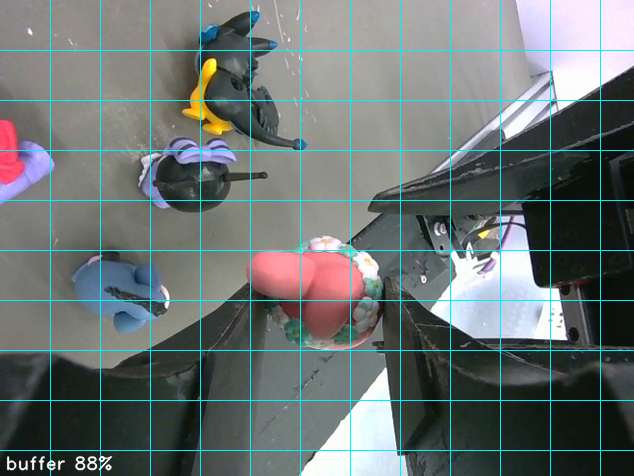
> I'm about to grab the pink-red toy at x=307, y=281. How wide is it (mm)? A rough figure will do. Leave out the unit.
40
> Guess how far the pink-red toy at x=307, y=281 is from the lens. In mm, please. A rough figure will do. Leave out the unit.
119
